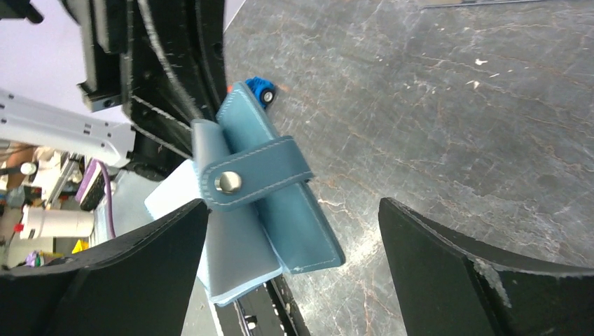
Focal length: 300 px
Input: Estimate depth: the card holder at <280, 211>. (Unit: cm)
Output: I'd say 15.0 centimeters.
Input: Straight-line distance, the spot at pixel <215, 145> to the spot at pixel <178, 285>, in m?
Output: 0.068 meters
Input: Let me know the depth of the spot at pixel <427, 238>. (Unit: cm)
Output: It's roughly 9.6 centimeters from the lens.
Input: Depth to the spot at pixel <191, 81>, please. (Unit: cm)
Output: I'd estimate 16.5 centimeters.
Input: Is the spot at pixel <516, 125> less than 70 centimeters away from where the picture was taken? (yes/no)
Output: Yes.
